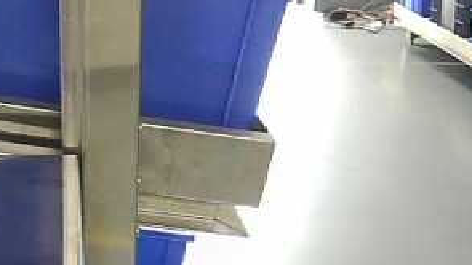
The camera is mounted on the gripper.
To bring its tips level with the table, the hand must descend 153 millimetres.
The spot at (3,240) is 0 millimetres above the table.
